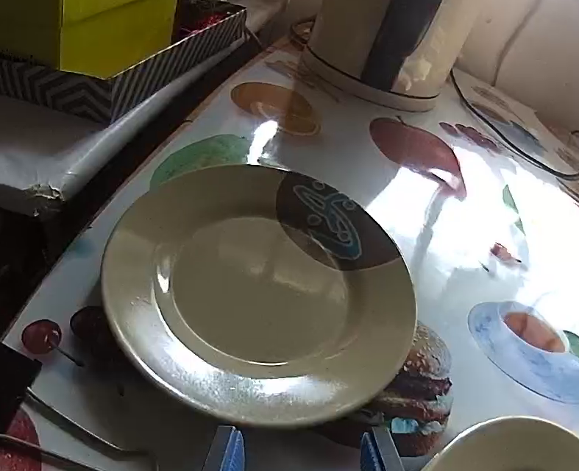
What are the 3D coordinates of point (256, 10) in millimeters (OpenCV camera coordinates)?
(-42, -294, 533)

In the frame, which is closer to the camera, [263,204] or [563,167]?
[263,204]

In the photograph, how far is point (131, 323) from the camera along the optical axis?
0.17 m

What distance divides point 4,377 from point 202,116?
0.721ft

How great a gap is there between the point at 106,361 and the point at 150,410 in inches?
1.15

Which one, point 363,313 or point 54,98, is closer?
point 363,313

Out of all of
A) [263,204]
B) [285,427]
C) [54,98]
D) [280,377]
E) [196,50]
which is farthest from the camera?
[196,50]

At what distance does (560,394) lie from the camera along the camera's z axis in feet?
0.72

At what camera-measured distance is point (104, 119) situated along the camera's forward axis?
0.29m

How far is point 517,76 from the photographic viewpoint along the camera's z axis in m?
0.57

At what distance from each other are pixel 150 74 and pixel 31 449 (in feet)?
0.86

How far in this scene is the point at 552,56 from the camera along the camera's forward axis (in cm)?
53.0

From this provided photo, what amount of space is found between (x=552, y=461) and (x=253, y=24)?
516 millimetres

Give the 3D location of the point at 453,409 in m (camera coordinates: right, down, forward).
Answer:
(0.080, 0.082, 0.196)

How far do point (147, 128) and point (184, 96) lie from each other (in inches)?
2.32

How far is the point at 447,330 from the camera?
0.23 meters

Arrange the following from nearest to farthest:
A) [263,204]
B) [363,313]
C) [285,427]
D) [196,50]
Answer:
[285,427] < [363,313] < [263,204] < [196,50]

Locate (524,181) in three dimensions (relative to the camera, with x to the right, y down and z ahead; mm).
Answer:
(219, -60, 385)

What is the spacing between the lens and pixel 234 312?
0.20m

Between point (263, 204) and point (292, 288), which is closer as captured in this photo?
point (292, 288)

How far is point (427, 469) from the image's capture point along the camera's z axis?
5.92 inches

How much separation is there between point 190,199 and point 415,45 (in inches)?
8.28

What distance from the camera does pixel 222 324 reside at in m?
0.19
